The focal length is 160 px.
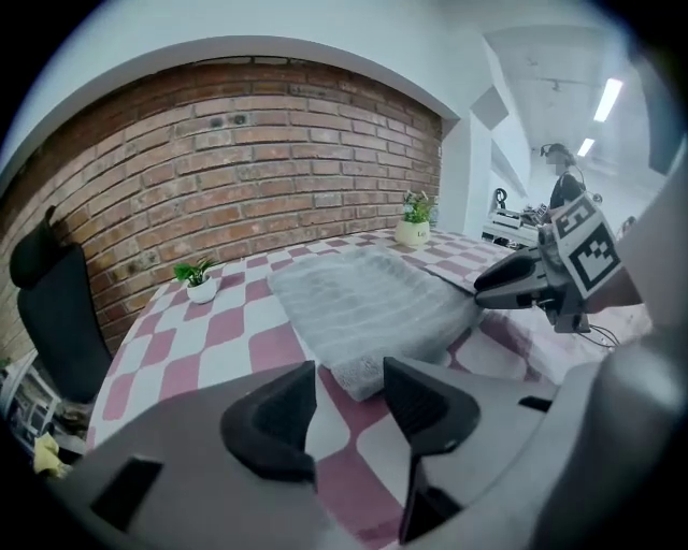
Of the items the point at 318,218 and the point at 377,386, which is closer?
the point at 377,386

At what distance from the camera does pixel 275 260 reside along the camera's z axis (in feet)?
1.480

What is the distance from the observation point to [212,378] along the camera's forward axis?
13.9 centimetres

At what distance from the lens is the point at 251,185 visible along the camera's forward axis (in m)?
0.423

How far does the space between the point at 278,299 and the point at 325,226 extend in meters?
0.411

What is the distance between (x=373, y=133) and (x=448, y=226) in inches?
28.24

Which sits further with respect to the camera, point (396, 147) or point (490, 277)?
point (396, 147)

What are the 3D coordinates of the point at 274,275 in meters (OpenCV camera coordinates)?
(-0.166, -0.005, 0.354)

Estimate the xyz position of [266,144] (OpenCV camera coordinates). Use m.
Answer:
(-0.253, -0.417, 0.390)

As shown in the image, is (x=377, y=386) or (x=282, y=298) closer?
(x=377, y=386)

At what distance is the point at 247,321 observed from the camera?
228 mm

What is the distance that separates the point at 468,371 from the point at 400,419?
125mm

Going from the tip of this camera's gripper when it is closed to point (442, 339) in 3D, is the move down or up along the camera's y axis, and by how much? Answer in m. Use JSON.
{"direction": "down", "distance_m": 0.023}

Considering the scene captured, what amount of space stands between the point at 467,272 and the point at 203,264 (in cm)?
58.6

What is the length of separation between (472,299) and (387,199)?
0.650 m

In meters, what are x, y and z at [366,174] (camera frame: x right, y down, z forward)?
(0.079, -0.434, 0.610)

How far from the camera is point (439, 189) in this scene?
0.893 meters

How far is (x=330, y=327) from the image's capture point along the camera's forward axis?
0.213 metres

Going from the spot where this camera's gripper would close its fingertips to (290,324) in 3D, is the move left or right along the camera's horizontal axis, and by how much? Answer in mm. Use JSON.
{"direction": "left", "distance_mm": 89}

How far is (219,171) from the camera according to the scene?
0.355 meters

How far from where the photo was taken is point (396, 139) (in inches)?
23.82

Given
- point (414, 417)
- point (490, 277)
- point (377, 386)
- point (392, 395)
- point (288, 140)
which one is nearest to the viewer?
point (414, 417)

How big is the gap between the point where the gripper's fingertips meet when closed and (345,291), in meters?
0.176

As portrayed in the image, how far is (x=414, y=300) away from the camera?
250mm

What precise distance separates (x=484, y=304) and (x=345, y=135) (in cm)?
68.6

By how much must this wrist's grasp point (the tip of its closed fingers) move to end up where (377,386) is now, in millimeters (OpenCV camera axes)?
(20, 46, 21)

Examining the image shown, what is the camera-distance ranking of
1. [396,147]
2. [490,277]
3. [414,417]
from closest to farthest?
[414,417], [490,277], [396,147]
